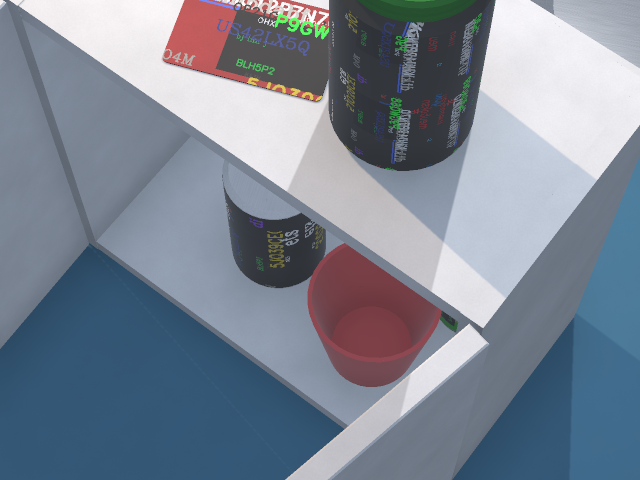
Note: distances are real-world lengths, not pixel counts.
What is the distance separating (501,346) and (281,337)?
256mm

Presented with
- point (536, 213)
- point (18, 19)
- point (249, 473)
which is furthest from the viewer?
point (249, 473)

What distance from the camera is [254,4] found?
0.812 m

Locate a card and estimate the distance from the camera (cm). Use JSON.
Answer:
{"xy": [255, 43], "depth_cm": 80.3}

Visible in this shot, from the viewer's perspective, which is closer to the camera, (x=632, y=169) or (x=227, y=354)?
(x=632, y=169)

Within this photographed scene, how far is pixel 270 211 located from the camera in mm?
966

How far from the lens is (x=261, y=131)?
0.783 metres

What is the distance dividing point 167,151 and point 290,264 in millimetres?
138

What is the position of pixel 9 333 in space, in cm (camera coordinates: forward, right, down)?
(106.9, -21.4, 6.5)

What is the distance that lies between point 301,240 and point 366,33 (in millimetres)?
360

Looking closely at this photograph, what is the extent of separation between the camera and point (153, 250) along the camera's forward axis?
42.86 inches

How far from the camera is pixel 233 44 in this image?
2.633 feet

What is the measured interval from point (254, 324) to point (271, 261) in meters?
0.058

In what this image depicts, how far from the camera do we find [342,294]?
1040 millimetres

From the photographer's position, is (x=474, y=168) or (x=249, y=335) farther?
(x=249, y=335)

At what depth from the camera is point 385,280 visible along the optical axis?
1.036 m

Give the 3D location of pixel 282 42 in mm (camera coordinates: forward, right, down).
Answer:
(803, -19, -102)

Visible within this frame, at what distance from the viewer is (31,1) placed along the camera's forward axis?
2.672 feet
